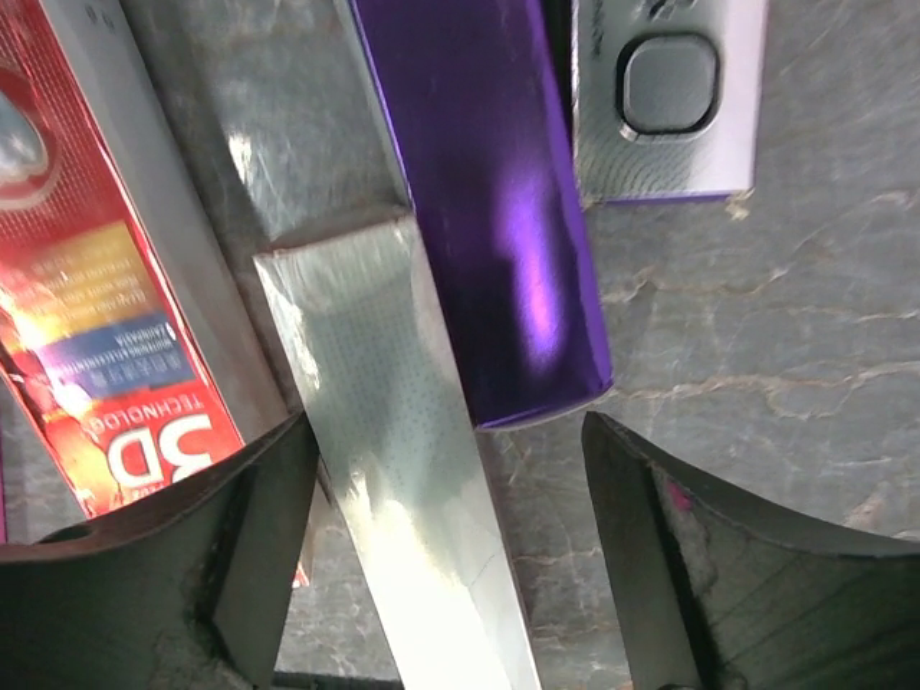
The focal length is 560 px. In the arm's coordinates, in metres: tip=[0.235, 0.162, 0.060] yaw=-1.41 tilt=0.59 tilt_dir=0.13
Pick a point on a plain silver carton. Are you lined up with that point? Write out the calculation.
Plain silver carton: at (403, 460)
Spot straight below the gripper: (450, 424)
Error right in the picture ≈ -0.012 m
Error up in the picture ≈ -0.004 m
Picture right, in the arm's axes = (cos(yaw), sin(yaw)) = (cos(-1.41), sin(-1.41)) = (0.160, -0.987)
Picture up, in the arm's axes = (-sin(yaw), cos(yaw)) = (0.987, 0.160)
Move = error right * picture right + error up * picture up = -0.012 * (0.160, -0.987) + (-0.004) * (0.987, 0.160) = (-0.006, 0.011) m
New position = tip + move = (0.235, 0.162) + (-0.006, 0.011) = (0.229, 0.173) m
Distance to move = sqrt((-0.006)^2 + 0.011^2) = 0.013 m
Lined up (within 0.02 m)? 0.013 < 0.02, so yes
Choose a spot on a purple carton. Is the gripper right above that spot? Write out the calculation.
Purple carton: at (489, 187)
Spot straight below the gripper: (450, 424)
Error right in the picture ≈ 0.010 m
Error up in the picture ≈ 0.060 m
Picture right, in the arm's axes = (cos(yaw), sin(yaw)) = (cos(-1.41), sin(-1.41)) = (0.160, -0.987)
Picture up, in the arm's axes = (-sin(yaw), cos(yaw)) = (0.987, 0.160)
Move = error right * picture right + error up * picture up = 0.010 * (0.160, -0.987) + 0.060 * (0.987, 0.160) = (0.061, 0.000) m
New position = tip + move = (0.235, 0.162) + (0.061, 0.000) = (0.296, 0.162) m
Distance to move = sqrt(0.061^2 + 0.000^2) = 0.061 m
Lined up (within 0.02 m)? 0.061 >= 0.02, so no
